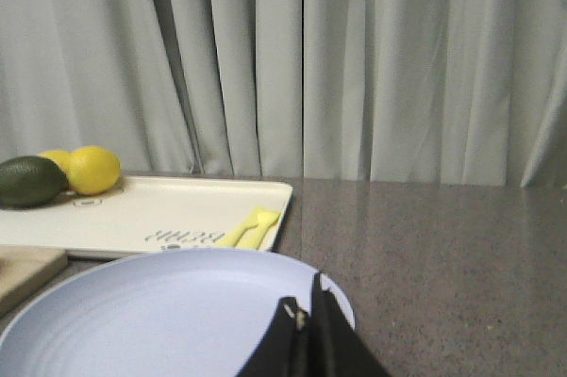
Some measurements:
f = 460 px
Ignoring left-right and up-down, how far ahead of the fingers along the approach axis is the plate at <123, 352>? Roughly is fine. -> Approx. 17 cm.
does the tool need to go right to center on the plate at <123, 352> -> No.
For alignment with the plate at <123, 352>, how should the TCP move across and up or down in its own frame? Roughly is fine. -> 13 cm to the left, then 14 cm down.
